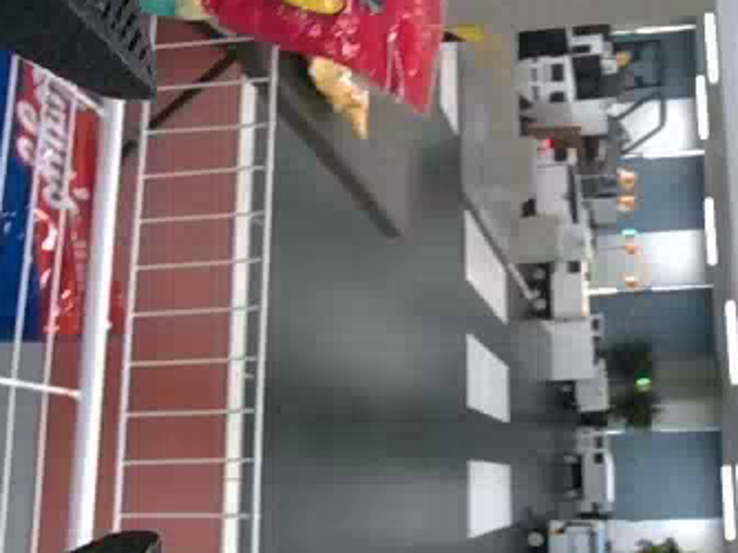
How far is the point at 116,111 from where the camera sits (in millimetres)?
530

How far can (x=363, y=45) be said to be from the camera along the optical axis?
46.5 centimetres

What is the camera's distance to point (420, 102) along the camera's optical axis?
0.48 m

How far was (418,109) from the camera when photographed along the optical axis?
1.594ft

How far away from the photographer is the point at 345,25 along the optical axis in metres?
0.46

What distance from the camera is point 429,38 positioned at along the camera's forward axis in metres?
0.49

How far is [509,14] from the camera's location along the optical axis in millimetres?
2382

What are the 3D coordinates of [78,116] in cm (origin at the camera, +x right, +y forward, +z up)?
(-15.8, 51.4, 8.8)

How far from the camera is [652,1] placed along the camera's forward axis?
7.283ft

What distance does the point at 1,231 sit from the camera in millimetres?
476

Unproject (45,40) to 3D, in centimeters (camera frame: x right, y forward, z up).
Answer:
(-5.1, 15.0, 3.8)
